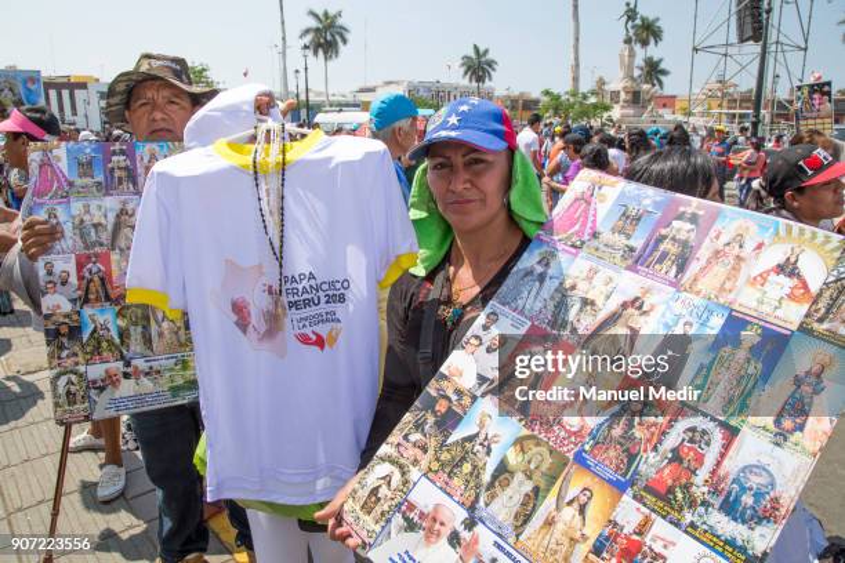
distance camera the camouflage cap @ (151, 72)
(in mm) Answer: Approximately 1673 mm.
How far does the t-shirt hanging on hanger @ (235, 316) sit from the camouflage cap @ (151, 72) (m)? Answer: Approximately 0.828 m.
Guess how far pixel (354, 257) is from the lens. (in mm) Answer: Approximately 1223 mm.
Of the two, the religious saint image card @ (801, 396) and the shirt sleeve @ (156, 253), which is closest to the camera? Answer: The religious saint image card.
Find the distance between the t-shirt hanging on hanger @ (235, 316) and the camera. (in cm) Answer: Approximately 119.8 cm.
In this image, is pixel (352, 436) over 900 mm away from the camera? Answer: Yep.
